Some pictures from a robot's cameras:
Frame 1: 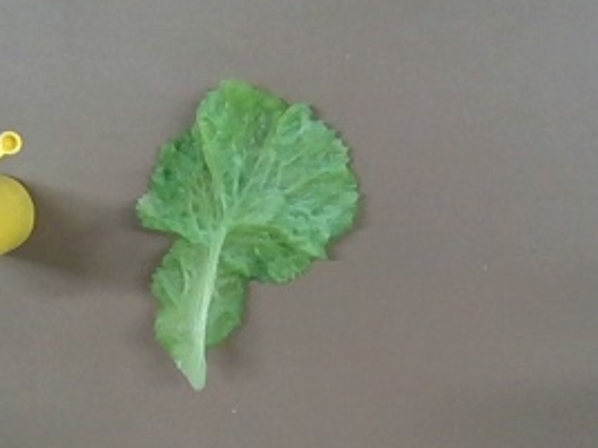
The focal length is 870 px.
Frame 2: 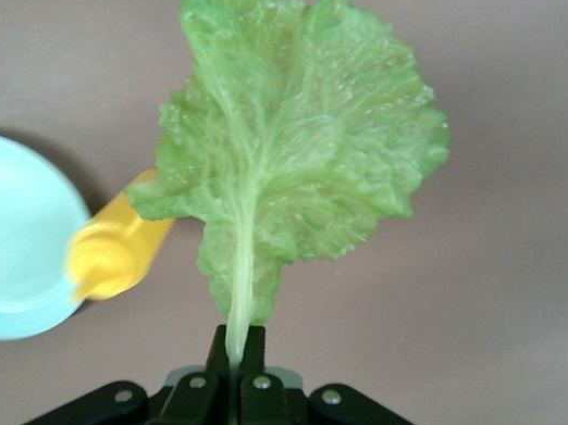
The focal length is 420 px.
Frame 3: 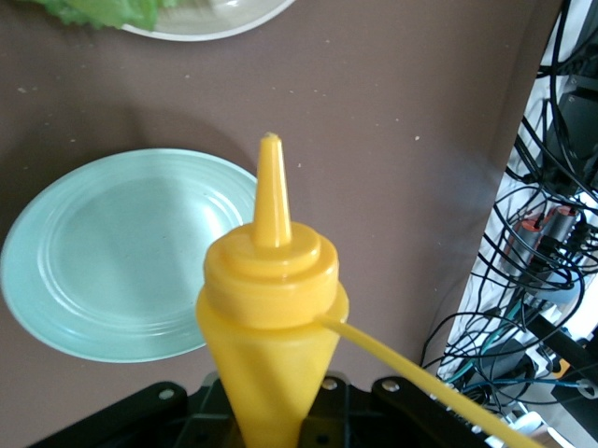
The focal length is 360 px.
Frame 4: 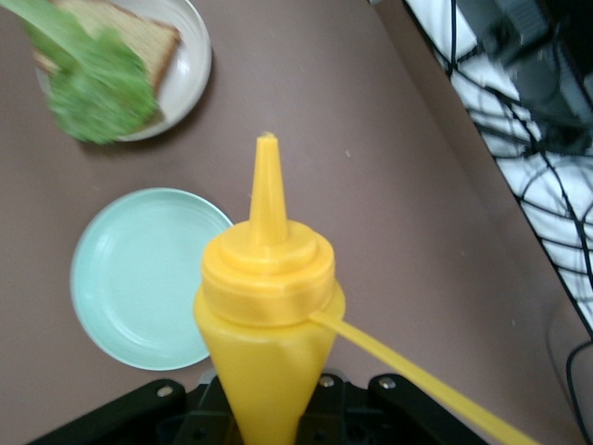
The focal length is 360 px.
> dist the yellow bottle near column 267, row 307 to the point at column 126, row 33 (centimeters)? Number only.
44.4
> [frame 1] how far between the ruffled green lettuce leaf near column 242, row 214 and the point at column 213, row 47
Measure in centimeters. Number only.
9.9
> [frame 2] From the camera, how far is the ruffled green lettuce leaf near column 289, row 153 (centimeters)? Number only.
15.4
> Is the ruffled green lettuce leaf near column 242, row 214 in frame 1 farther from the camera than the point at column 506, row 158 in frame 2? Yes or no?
yes
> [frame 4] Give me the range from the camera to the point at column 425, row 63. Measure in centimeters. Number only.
43.5
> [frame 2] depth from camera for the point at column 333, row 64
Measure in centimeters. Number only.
15.7
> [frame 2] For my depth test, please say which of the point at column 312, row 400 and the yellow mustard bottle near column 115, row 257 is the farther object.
yellow mustard bottle near column 115, row 257
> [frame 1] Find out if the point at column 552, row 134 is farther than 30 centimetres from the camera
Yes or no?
yes
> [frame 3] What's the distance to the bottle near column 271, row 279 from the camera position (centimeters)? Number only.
8.9
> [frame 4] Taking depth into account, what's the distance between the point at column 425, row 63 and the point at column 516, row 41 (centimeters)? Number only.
10.0
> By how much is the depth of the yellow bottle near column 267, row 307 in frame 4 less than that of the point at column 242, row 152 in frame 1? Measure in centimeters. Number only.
40.6
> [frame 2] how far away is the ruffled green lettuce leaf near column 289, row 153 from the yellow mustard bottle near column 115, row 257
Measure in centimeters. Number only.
13.6
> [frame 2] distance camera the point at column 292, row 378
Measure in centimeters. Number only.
14.1
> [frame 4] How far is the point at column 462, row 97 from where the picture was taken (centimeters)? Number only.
42.9
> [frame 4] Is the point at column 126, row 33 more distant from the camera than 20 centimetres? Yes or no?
yes
